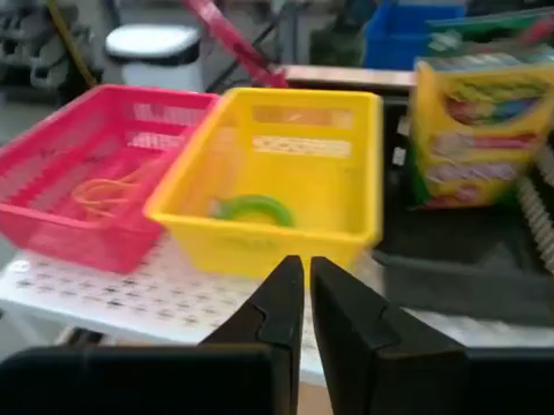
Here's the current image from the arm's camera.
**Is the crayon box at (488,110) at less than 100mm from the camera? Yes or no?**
No.

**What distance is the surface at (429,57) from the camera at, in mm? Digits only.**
213

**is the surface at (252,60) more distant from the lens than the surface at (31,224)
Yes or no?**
Yes.

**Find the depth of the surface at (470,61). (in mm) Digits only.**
206

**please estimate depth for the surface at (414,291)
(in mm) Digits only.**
185

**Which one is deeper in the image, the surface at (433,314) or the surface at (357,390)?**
surface at (433,314)

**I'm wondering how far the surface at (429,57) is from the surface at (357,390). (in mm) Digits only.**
202

